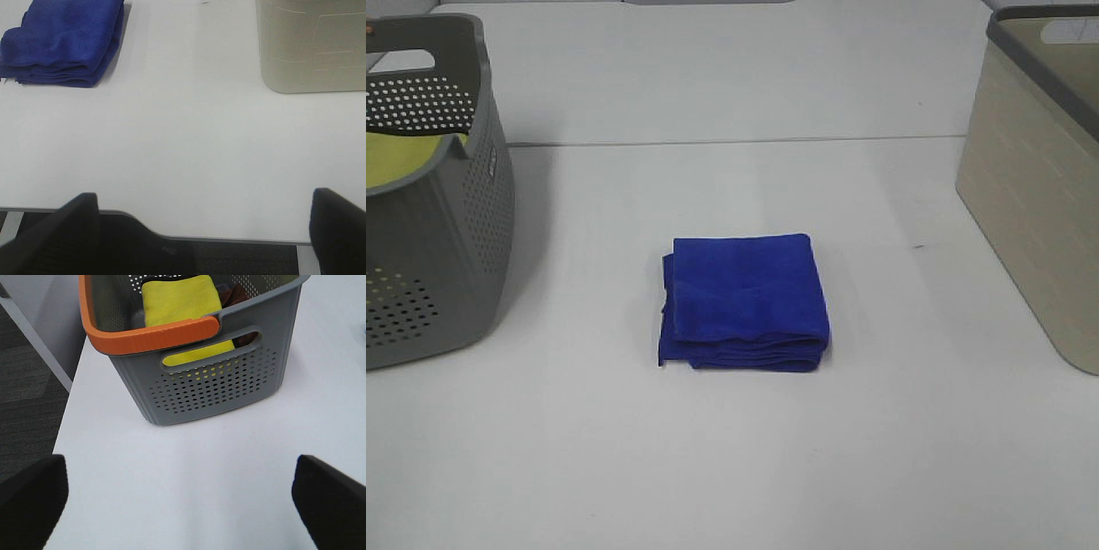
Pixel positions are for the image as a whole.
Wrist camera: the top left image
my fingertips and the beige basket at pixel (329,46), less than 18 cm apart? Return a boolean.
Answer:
false
